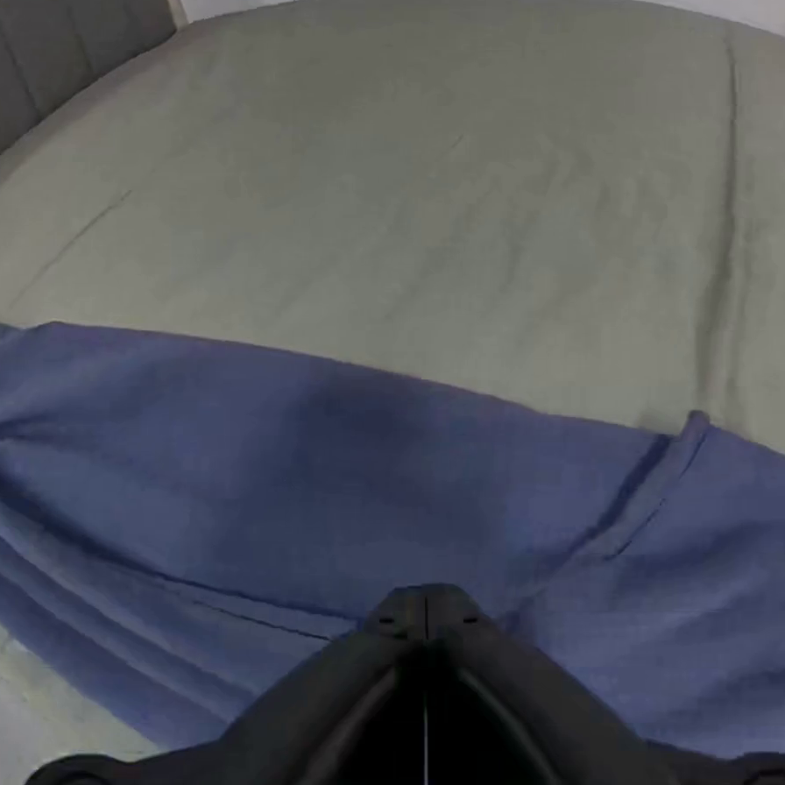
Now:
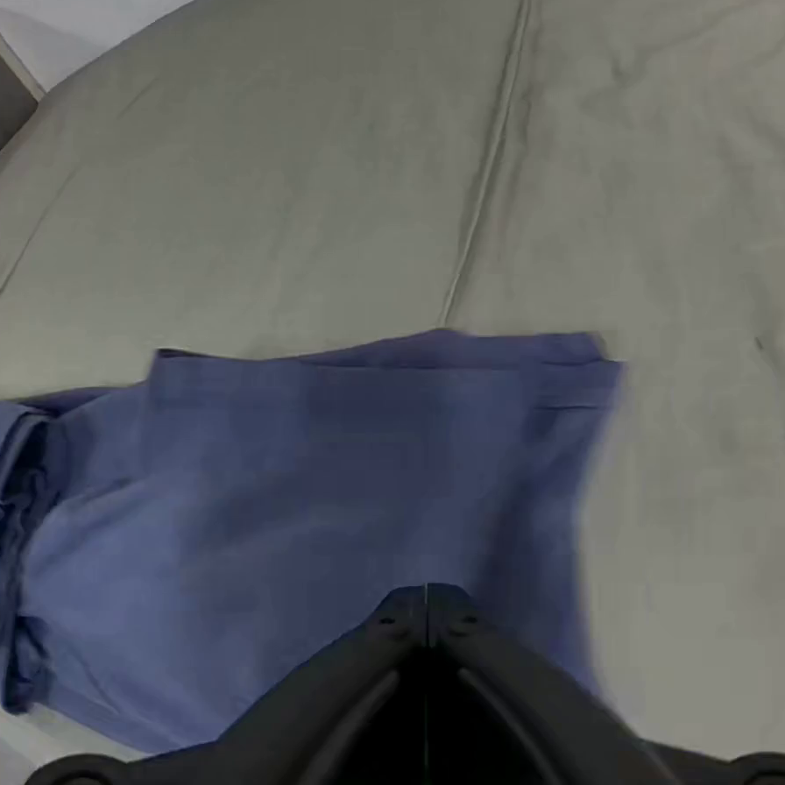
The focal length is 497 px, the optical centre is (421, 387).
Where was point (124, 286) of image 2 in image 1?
[305, 259]
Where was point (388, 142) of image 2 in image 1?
[622, 224]
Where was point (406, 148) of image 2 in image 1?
[641, 238]
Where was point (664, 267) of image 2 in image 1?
out of view
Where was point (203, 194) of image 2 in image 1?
[410, 196]
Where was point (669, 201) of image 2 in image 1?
out of view
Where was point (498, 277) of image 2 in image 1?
[731, 400]
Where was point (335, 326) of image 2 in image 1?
[578, 396]
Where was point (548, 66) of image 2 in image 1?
[761, 204]
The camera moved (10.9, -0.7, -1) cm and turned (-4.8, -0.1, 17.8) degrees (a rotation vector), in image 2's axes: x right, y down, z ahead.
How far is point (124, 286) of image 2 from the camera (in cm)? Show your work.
In image 1: (305, 259)
Lens distortion: too large to triangulate
Depth by eye ≈ 30.1 cm
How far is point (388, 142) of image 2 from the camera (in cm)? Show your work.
In image 1: (622, 224)
Lens distortion: too large to triangulate
Depth by eye ≈ 29.2 cm
